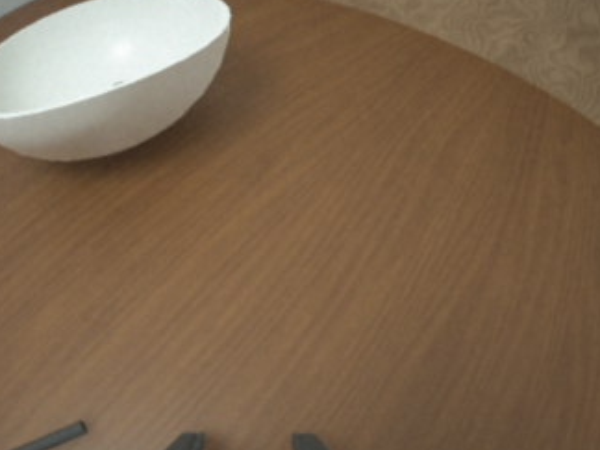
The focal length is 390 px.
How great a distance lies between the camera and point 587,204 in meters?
0.231

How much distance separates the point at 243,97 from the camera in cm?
26.2

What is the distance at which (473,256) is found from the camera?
0.622 feet

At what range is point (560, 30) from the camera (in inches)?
16.94

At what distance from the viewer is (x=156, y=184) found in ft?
0.670

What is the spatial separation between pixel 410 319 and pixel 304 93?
176 millimetres

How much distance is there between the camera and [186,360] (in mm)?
144

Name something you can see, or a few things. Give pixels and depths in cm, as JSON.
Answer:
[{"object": "bowl", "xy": [93, 63], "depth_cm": 26.1}]

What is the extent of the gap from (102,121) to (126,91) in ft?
0.060

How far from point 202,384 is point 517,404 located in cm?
13.5

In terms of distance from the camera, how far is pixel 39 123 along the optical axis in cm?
14.6

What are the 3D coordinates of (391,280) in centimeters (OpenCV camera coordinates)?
(4.2, 2.5, 17.6)

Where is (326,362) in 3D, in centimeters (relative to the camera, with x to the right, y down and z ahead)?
(1.1, 5.4, 14.9)

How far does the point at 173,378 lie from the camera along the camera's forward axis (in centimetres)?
13.9
